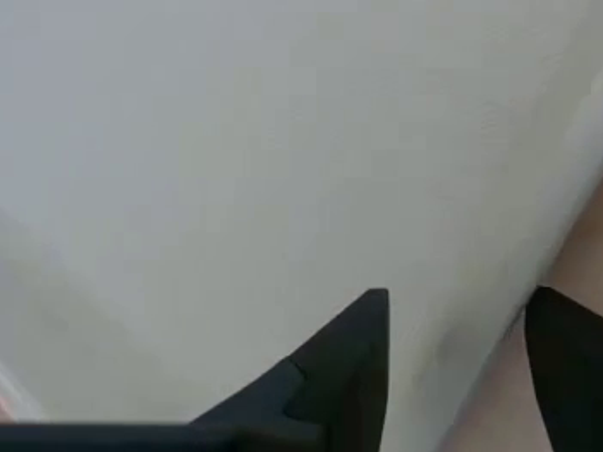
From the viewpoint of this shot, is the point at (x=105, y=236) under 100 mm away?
no
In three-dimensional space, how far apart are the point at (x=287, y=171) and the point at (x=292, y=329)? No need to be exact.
The real-world distance between the point at (x=287, y=171) and the point at (x=292, y=329) is approximately 39 mm.
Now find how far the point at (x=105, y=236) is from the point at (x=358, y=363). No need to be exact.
The actual distance between the point at (x=358, y=363) and the point at (x=105, y=236) is close to 116 mm.
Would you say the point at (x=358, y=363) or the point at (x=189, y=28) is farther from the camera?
Comparing the point at (x=189, y=28) and the point at (x=358, y=363), the more distant object is the point at (x=189, y=28).
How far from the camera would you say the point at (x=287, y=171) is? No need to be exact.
The z-distance from the camera to the point at (x=287, y=171) is 135 mm.
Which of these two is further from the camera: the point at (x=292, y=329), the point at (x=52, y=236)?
Depth comparison of the point at (x=292, y=329) and the point at (x=52, y=236): the farther is the point at (x=52, y=236).
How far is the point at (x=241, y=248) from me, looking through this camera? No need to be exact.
Along the camera's viewing axis, the point at (x=241, y=248) is 145 mm out.
